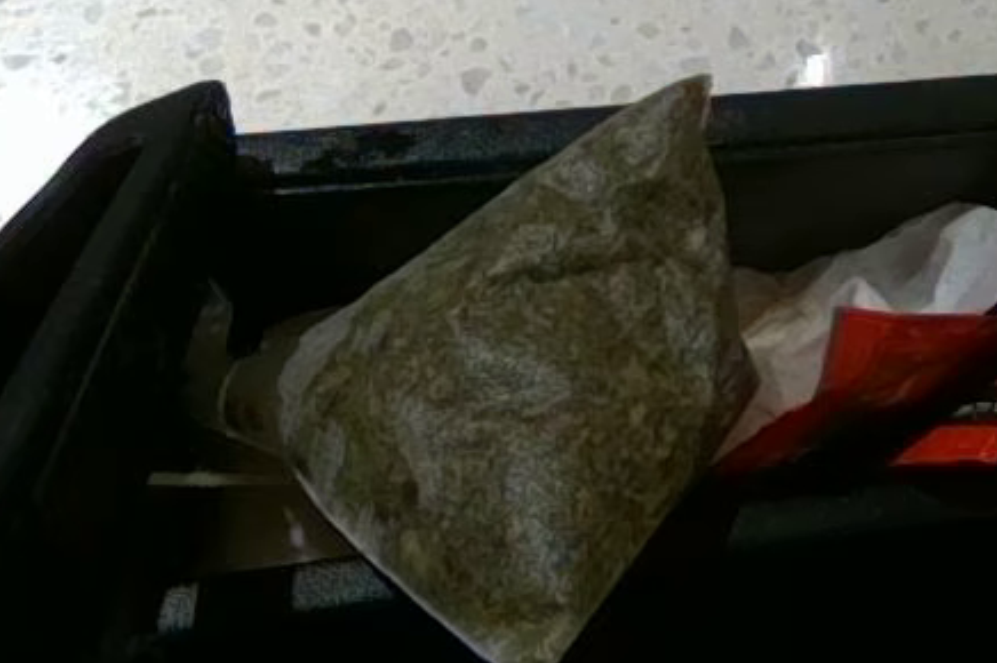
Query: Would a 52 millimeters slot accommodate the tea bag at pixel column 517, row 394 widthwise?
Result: yes
